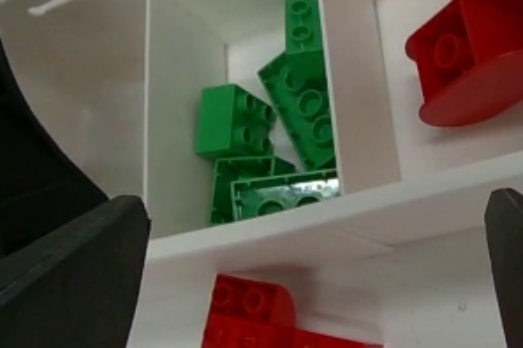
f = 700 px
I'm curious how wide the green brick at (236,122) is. 1.4 inches
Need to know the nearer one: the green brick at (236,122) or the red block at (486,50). the red block
